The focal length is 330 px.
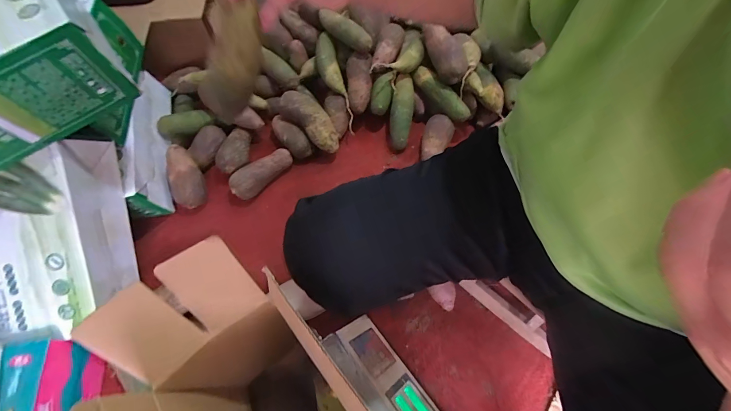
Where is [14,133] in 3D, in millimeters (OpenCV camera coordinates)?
(-495, -102, 466)

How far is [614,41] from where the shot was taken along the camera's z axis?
204 mm

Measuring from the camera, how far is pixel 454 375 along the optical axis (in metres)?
0.642

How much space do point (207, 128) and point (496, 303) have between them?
802 millimetres

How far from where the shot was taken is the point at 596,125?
0.697 feet

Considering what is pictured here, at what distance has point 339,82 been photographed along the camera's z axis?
2.772ft

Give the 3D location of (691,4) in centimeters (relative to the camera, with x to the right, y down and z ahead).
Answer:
(16.0, -9.9, 16.2)

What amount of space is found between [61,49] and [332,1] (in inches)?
15.13

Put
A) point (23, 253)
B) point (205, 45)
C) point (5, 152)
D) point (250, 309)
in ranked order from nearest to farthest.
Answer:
point (250, 309)
point (5, 152)
point (23, 253)
point (205, 45)

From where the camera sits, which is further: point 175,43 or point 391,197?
point 175,43

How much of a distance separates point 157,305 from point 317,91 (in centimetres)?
71.7

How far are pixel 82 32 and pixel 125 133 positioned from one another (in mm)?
281

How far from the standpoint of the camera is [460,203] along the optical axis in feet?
1.247

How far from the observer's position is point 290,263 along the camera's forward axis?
32.4 cm

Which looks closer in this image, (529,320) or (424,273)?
(424,273)

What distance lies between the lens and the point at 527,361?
65.3 cm

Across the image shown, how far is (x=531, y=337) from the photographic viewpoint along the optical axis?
25.39 inches

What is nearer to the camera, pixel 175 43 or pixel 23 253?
pixel 23 253

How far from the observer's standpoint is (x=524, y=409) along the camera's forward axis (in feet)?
2.002

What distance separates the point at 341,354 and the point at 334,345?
0.064ft

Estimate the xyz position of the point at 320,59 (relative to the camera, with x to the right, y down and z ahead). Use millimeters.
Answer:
(-115, -374, 846)

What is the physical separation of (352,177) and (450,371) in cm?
50.4

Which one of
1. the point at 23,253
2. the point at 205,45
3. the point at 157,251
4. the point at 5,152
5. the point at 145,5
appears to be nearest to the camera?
the point at 5,152
